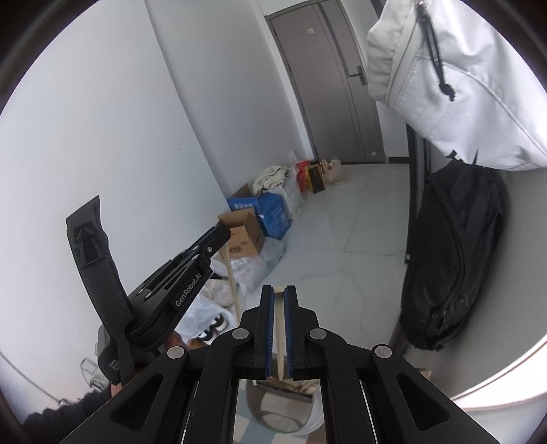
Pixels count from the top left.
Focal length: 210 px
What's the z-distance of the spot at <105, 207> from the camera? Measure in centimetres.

That's 68.0 cm.

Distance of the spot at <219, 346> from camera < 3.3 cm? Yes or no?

no

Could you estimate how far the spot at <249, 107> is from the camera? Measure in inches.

I'd say 54.2 in.

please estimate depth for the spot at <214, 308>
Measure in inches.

About 36.7 in.

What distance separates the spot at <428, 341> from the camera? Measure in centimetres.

The camera is 32.5 cm from the spot at <428, 341>.

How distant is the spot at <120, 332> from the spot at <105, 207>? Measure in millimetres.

884 mm or so.

